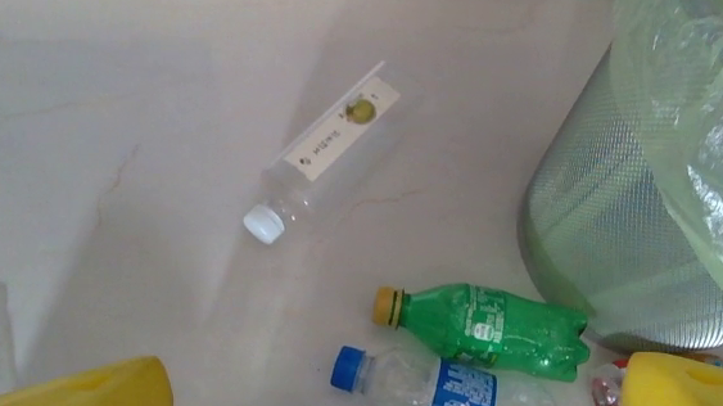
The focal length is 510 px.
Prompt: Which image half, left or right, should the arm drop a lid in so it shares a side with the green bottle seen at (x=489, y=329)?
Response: right

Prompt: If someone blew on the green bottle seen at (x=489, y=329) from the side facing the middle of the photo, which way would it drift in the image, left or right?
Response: right

